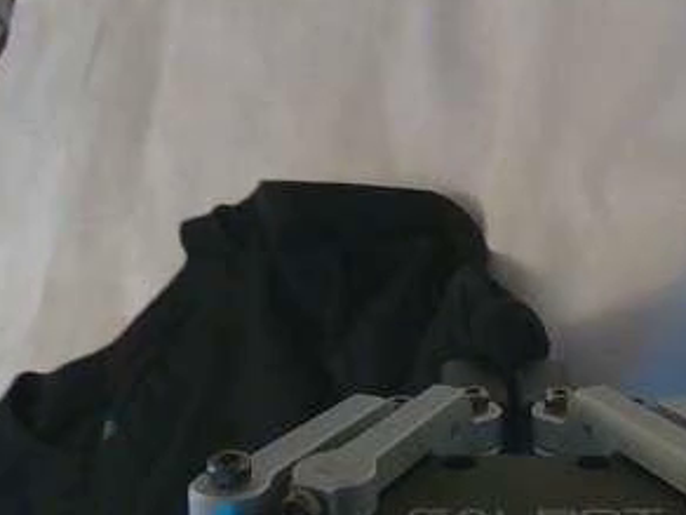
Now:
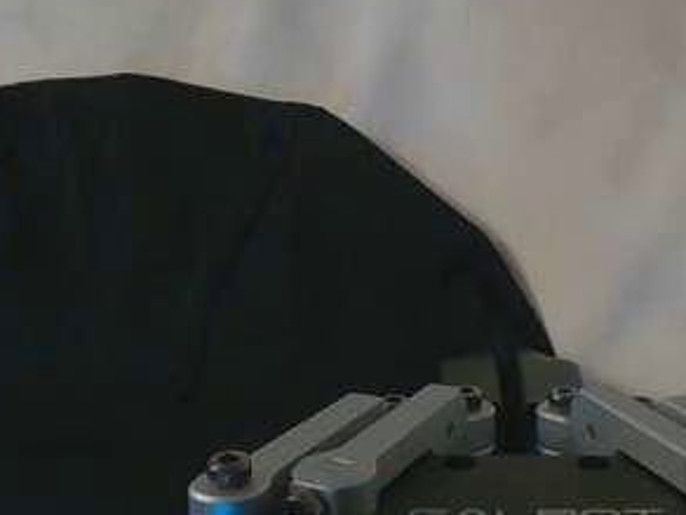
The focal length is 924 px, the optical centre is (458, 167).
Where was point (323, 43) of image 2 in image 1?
[488, 68]
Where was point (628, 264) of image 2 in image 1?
out of view
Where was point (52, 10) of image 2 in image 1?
[266, 132]
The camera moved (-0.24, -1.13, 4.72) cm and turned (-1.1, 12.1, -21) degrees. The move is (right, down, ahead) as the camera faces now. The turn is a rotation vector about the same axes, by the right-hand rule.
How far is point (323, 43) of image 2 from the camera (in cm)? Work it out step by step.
Same point in image 1: (488, 68)
Lens distortion: small
Corrected for the turn = (488, 68) rotated by (1.1, -12.1, 21) degrees = (333, 31)
Shift in y = 31 − 43 = -12 px
Pixels from centre = 31 − 167 = -136 px
Depth = (focal length × move down − pixels from centre × move ahead) ÷ shift = (924 × (-1.13) − (-136) × 4.72) ÷ (-12) = (-1044.12 − (-641.92)) ÷ (-12) = -402.2 ÷ (-12) = 33.5 cm
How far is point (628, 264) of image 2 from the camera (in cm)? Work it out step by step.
Same point in image 1: out of view, so can't triangulate
Estimated depth ≈ 22.8 cm
